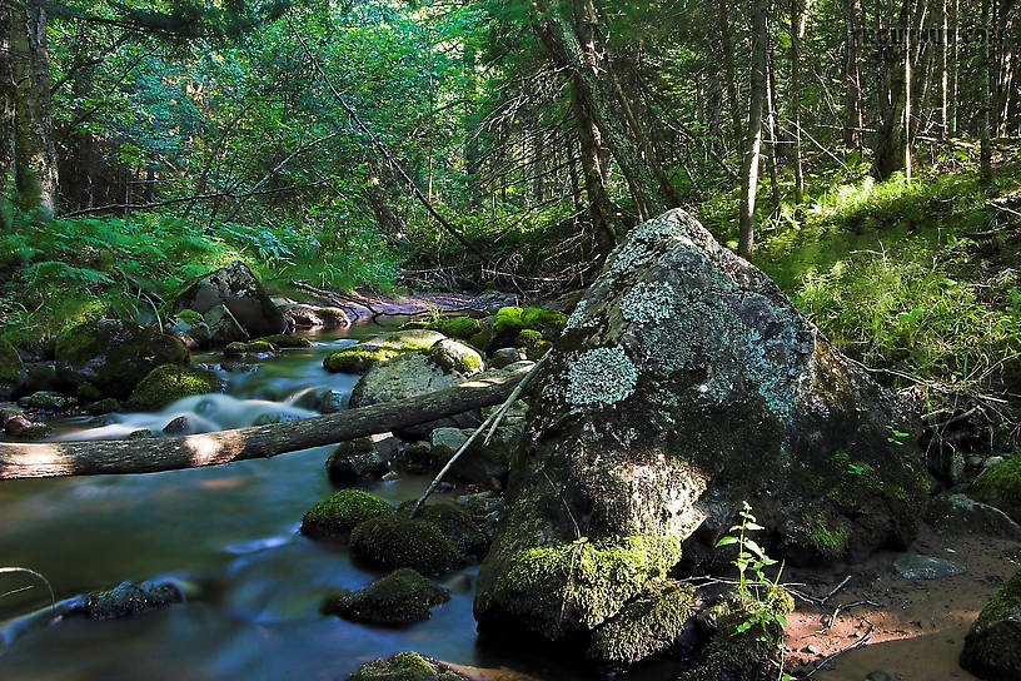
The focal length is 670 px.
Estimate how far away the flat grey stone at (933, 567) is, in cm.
324.0
